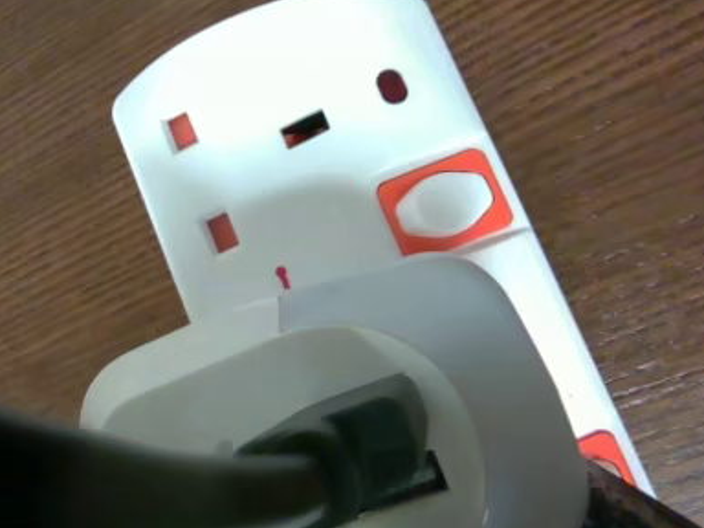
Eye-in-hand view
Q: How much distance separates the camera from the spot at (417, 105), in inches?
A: 4.4 in
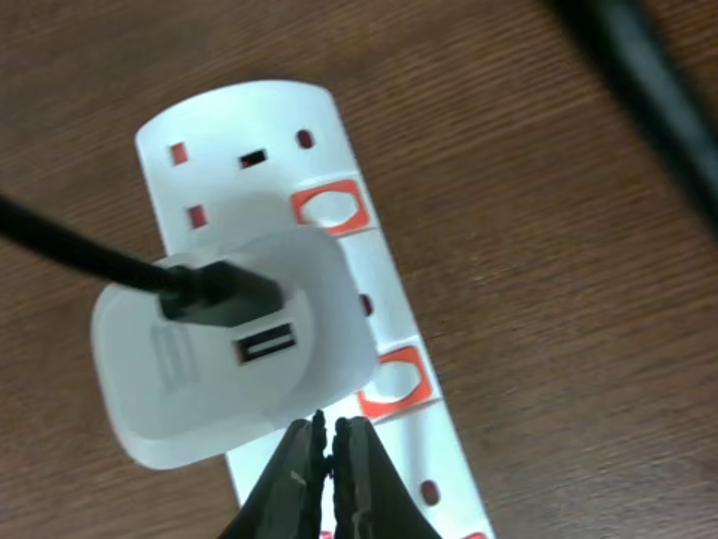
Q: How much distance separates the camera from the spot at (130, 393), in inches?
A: 4.3 in
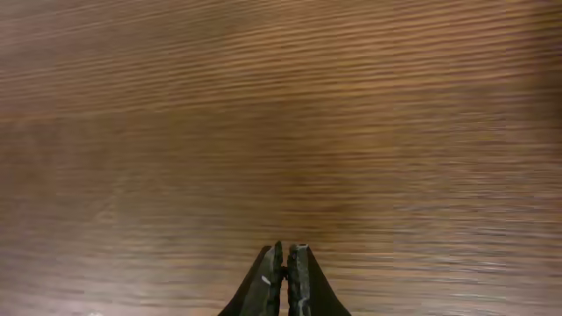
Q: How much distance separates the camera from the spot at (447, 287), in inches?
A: 4.2 in
